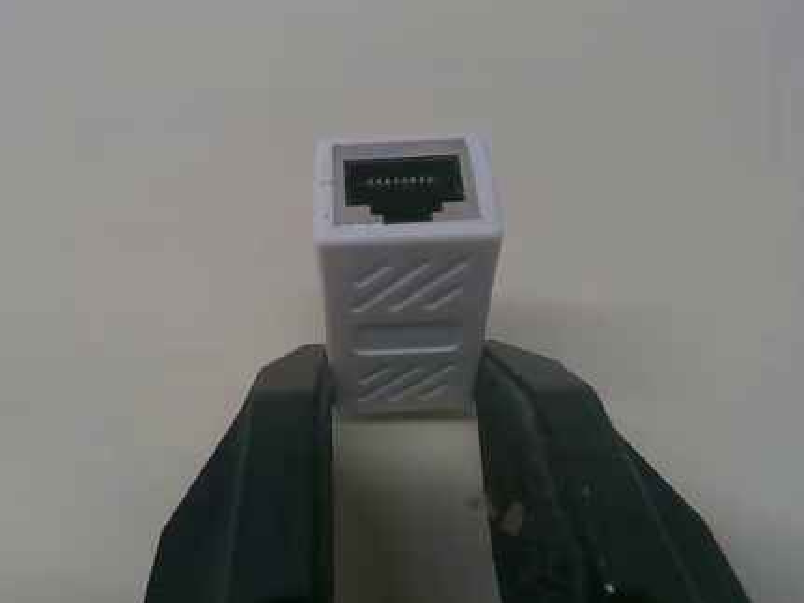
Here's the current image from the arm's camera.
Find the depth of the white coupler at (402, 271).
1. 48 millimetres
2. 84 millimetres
2.
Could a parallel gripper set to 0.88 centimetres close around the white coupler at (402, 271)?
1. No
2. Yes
1.
